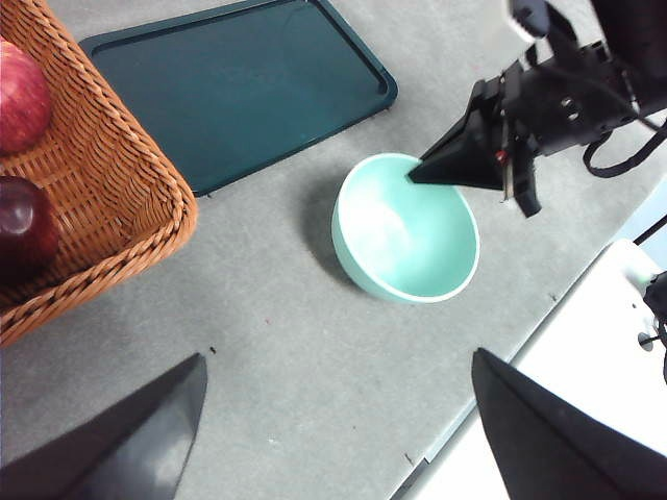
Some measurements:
With respect to the fingers, the bowl @ 401,234 is located on the right.
The approach-axis offset between the TCP and the wicker basket @ 115,177 is 0.211 m.
In the comparison of the plum @ 21,224 and the red apple @ 16,104, the gripper's nearest is the plum.
Lining up the fingers on the wicker basket @ 115,177 means moving them 0.153 m to the left and 0.005 m up.
The lateral offset of the dark teal tray @ 240,83 from the gripper fingertips is 0.092 m to the left.
The bowl @ 401,234 has a depth from the camera of 0.418 m.
